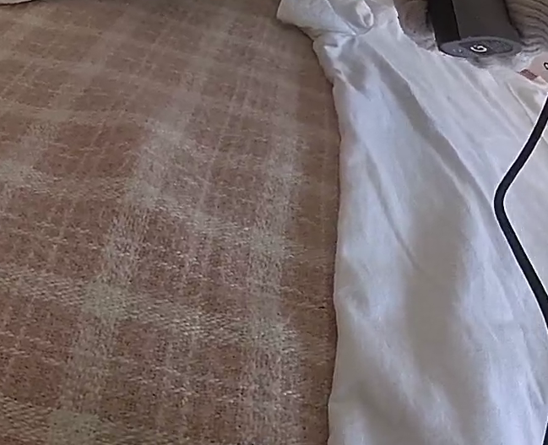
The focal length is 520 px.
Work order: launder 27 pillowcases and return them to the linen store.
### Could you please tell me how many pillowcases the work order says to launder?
27 pillowcases

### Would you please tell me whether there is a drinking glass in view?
No, there is no drinking glass in view.

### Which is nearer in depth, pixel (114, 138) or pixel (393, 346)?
pixel (393, 346)

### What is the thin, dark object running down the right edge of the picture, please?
A black cable

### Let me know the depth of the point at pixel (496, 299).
19.7 centimeters

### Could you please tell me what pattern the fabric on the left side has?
It has a checked pattern of pale bands crossing a brownish-pink background.

